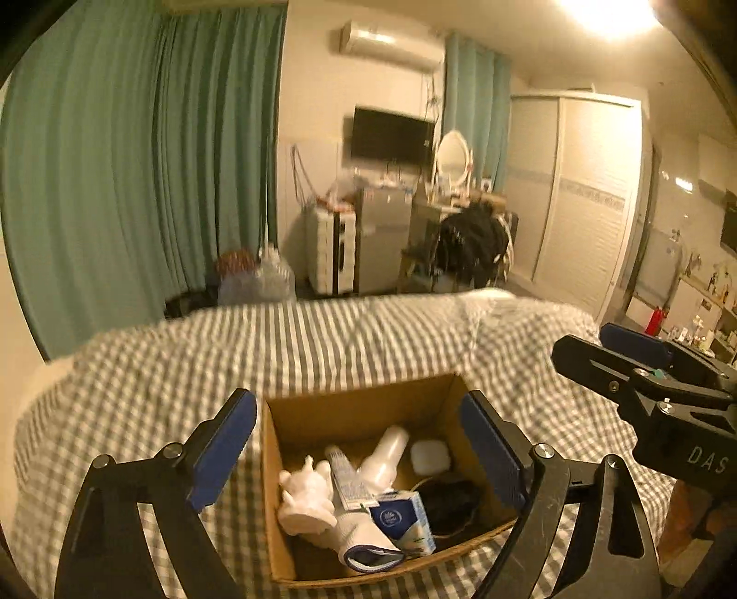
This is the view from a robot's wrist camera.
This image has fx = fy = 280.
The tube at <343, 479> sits 24.9 centimetres from the camera.
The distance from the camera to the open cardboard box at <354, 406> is 29.3 centimetres.
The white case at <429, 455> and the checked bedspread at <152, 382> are 35.6 centimetres apart.
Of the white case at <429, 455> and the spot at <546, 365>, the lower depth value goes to the white case at <429, 455>.
